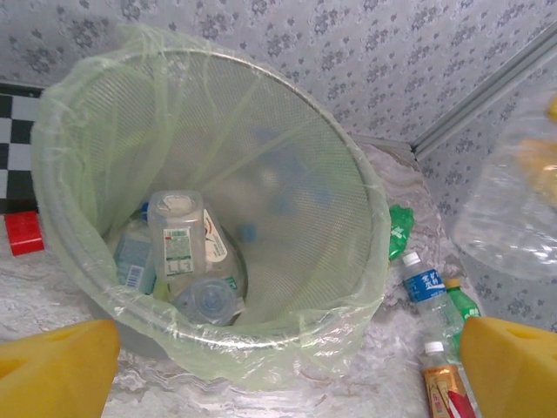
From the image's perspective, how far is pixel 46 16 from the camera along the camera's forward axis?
1.511 ft

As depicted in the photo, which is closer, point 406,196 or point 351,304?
point 351,304

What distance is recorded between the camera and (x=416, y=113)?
86.1 centimetres

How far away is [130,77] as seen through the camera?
27.2 cm

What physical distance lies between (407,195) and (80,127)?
739 millimetres

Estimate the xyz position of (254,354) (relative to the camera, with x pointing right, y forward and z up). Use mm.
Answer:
(-17, 204, -87)

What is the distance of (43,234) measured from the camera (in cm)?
43.4

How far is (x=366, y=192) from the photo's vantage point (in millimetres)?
319

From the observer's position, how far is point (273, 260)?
0.446m

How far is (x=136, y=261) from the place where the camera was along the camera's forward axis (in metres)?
0.410

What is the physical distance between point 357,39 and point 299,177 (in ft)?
1.216

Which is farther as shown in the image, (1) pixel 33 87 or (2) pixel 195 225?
(1) pixel 33 87

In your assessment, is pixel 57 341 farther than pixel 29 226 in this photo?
No

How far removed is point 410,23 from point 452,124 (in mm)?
369

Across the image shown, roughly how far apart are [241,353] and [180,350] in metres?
0.035

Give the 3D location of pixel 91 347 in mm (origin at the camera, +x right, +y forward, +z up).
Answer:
(-46, 82, -34)

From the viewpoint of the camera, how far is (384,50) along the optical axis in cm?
65.3

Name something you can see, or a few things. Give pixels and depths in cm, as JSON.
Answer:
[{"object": "bin", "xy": [370, 210], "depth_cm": 30.8}]
